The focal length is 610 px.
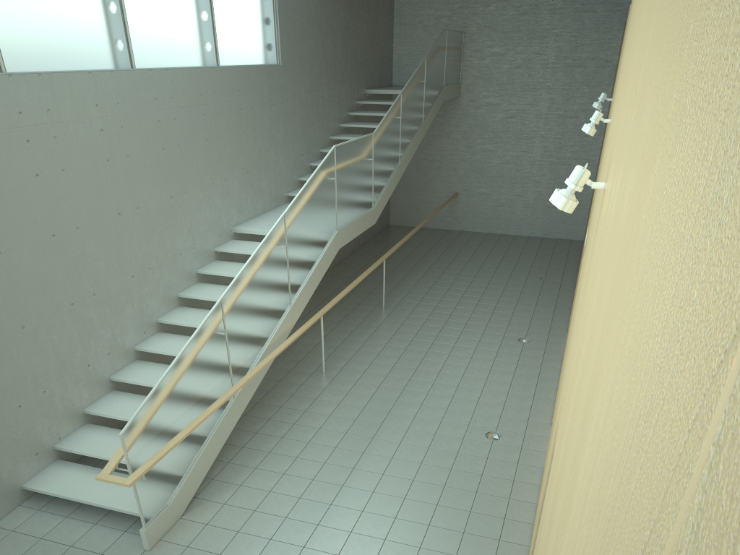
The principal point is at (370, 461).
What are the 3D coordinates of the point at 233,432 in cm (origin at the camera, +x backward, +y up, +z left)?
(-701, 33, 156)

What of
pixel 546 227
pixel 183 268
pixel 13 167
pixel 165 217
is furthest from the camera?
pixel 546 227

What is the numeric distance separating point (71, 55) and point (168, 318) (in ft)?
8.78

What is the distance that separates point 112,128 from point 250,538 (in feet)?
14.2

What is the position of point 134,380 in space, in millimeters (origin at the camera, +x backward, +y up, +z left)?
(-6666, 877, 2562)

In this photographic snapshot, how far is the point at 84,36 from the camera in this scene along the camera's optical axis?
18.6ft

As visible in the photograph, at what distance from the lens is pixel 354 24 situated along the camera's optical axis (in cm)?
1124

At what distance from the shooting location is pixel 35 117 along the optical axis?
5.28 metres

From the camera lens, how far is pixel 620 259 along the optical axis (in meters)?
0.86

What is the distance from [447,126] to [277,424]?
10.2 meters

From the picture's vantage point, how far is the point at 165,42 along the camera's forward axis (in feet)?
21.9

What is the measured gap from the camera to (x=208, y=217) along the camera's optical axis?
26.1ft

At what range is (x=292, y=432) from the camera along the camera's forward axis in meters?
7.01

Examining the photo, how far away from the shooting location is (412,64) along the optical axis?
44.1 ft

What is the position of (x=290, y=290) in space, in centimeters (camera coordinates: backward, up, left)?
(-711, 198, 92)

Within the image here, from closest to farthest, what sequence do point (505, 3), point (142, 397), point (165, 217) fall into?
1. point (142, 397)
2. point (165, 217)
3. point (505, 3)

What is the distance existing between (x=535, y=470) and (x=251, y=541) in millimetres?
2994

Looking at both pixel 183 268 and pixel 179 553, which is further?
pixel 183 268

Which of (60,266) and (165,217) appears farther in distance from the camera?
(165,217)

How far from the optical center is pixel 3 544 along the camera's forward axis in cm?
541

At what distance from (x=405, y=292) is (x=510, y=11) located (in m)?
6.56

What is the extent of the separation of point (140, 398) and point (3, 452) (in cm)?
149

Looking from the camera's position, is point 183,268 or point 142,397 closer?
point 142,397
